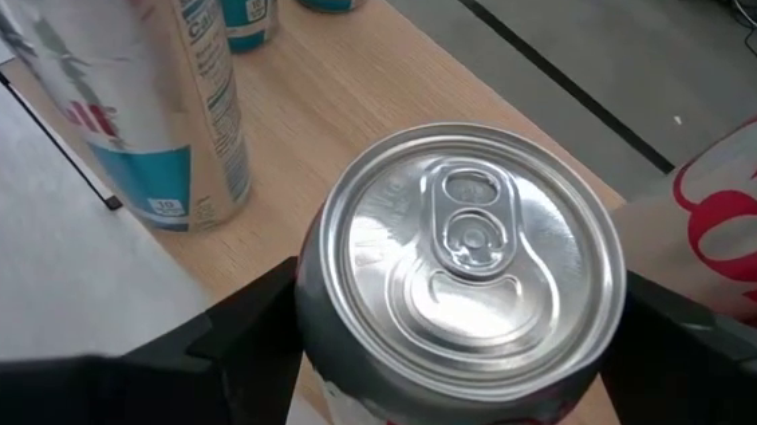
gripper-frame in-plane TCP move to the silver soda can at [469, 258] ... Right 0 cm / up 2 cm.
